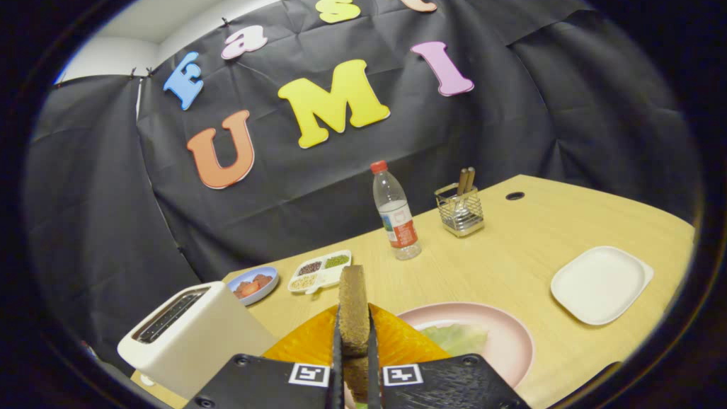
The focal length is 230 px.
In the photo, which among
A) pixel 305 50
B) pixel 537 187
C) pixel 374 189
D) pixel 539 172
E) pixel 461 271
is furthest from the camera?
pixel 539 172

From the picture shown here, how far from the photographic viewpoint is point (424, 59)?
70.6 centimetres

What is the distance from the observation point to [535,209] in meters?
0.44

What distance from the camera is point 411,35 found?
2.216ft

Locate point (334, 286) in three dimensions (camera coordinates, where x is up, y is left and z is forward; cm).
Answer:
(-19.7, 6.1, 44.9)

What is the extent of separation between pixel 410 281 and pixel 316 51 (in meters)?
0.96

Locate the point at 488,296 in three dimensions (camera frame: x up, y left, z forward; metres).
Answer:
(-0.148, -0.174, 0.259)

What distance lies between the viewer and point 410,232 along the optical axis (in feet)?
1.50

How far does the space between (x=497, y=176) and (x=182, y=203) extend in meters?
1.32

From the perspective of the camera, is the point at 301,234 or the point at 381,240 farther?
the point at 301,234

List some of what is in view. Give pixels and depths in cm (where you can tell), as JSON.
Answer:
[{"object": "white toaster", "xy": [191, 337]}, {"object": "pink plate", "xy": [513, 341], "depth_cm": 14.9}, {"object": "small blue bowl", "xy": [253, 284], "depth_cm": 52.0}, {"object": "white divided dish", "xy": [320, 272], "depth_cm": 50.7}, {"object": "wire utensil holder", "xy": [459, 210]}, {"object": "white square tray", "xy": [601, 283]}]

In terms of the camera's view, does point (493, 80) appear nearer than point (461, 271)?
No

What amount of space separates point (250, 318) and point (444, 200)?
448mm

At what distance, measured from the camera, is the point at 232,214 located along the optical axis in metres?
0.79

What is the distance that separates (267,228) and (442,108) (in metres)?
0.85

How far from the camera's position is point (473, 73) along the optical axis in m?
0.71

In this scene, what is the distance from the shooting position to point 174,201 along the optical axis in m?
0.71

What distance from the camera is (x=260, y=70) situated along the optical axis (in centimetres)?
70.2
